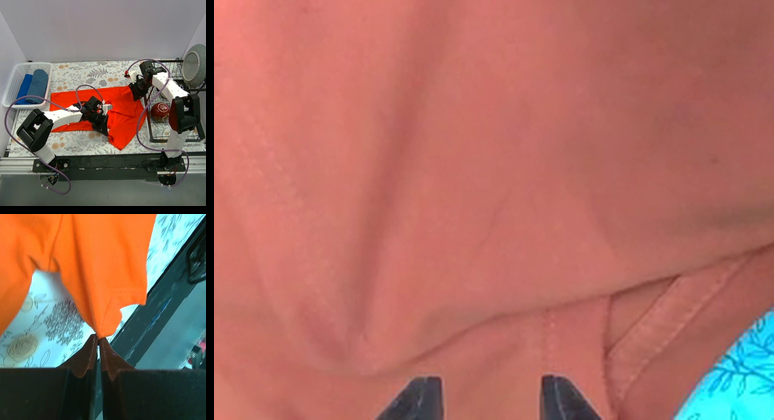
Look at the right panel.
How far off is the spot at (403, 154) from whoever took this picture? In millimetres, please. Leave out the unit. 229
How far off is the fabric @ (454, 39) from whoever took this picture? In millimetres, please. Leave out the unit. 216
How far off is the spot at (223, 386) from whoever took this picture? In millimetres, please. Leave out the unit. 267
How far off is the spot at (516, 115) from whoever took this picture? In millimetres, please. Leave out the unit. 220
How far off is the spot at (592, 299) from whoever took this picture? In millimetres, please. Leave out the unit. 234
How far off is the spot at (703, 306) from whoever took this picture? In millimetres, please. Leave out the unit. 228
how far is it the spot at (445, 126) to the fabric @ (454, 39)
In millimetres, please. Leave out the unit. 22
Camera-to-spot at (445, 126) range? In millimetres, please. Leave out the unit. 224
